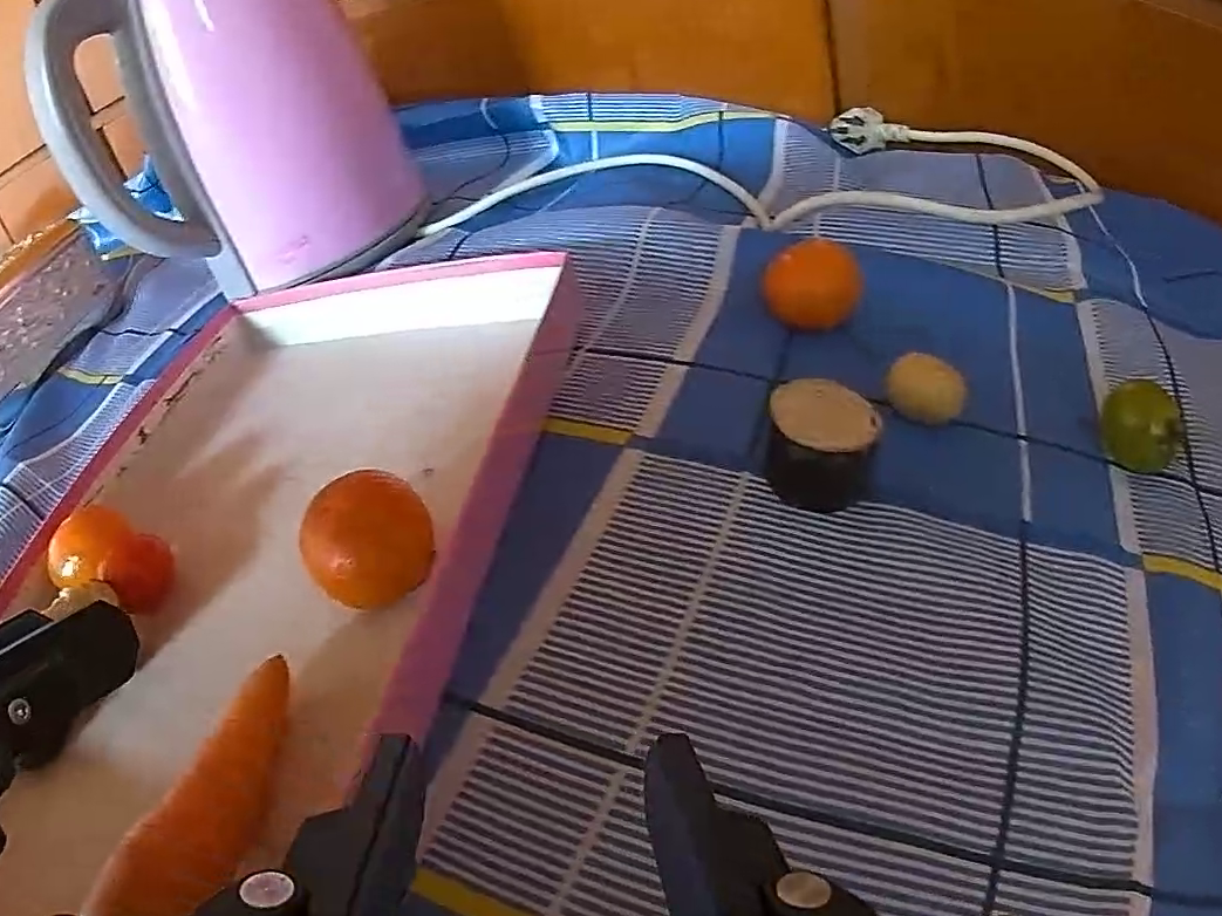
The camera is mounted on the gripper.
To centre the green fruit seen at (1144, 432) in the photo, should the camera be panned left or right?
Right
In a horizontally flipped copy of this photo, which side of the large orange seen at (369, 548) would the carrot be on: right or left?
Right
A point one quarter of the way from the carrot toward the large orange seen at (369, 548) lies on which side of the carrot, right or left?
Right
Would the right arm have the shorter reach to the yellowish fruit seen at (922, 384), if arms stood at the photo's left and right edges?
Yes
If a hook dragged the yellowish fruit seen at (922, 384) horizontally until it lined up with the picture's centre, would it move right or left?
Left
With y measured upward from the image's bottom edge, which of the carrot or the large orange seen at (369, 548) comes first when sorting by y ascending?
The carrot
